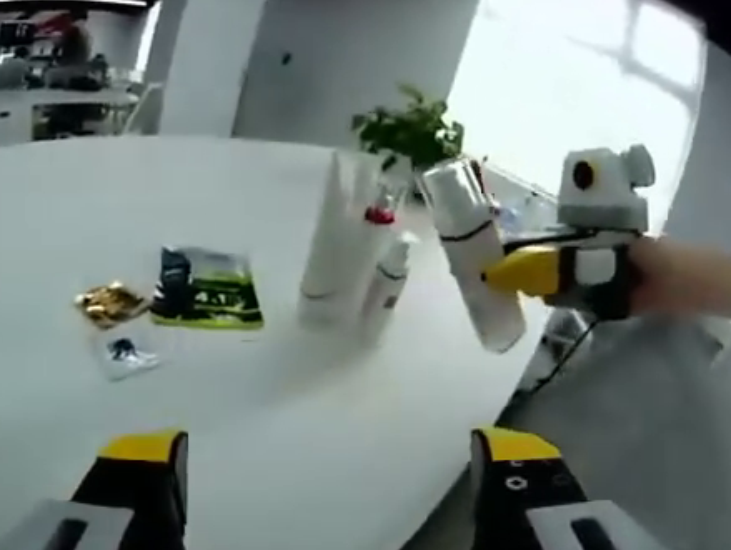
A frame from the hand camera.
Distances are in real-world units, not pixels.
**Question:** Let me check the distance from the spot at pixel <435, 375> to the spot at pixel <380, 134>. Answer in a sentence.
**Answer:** They're about 880 mm apart.

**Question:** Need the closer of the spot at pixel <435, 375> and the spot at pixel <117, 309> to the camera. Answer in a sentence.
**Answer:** The spot at pixel <117, 309> is the nearer one.

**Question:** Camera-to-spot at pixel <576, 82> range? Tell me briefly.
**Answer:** About 1848 mm.

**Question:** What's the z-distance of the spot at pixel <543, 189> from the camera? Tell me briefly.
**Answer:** 2201 mm from the camera.

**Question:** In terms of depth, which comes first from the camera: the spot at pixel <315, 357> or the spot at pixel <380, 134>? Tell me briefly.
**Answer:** the spot at pixel <315, 357>

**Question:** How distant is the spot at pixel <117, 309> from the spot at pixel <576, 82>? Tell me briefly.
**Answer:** Around 2695 mm.

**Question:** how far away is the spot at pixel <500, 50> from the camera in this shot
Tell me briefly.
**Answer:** Maybe 2072 mm.

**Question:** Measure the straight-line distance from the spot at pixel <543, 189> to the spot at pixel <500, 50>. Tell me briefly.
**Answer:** Just about 1061 mm.

